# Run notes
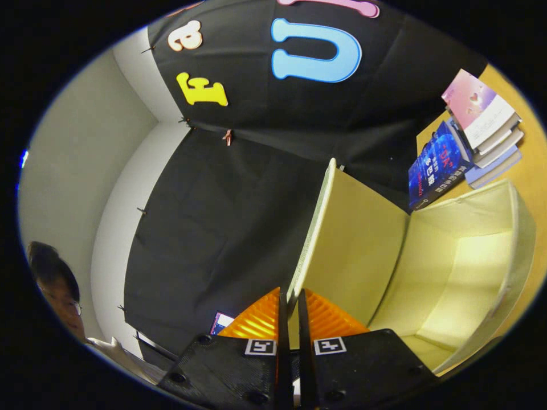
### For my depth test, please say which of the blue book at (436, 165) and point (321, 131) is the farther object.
point (321, 131)

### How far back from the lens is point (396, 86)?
39.6 cm

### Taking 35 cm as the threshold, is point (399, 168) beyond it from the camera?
yep

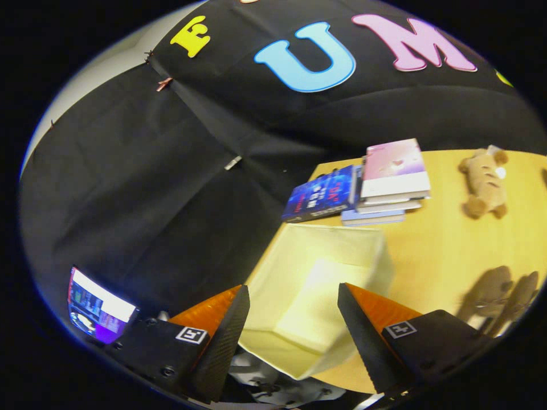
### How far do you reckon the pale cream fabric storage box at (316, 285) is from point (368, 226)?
20.7 cm

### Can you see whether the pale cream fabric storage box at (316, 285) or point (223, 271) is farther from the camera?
point (223, 271)

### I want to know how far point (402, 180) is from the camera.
33.6 cm

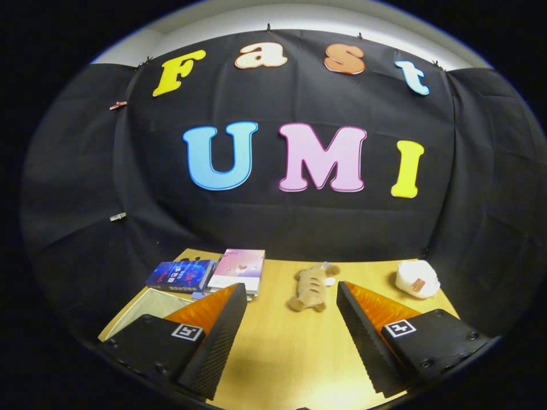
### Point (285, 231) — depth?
82.1 cm

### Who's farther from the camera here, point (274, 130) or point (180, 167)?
point (180, 167)

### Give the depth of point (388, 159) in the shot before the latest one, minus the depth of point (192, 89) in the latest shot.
-26.9 cm

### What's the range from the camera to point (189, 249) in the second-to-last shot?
83.1 cm

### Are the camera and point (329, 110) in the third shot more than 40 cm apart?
yep

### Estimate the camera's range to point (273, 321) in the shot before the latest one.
34.1 cm

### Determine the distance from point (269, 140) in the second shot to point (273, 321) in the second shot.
85.7 cm

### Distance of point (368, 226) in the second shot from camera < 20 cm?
nope

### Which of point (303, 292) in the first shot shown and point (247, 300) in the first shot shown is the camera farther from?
point (247, 300) in the first shot shown

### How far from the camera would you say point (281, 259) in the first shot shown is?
92.0 cm

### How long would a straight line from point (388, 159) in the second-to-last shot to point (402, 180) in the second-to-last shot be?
11.3 cm

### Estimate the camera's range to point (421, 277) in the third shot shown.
40.1 cm

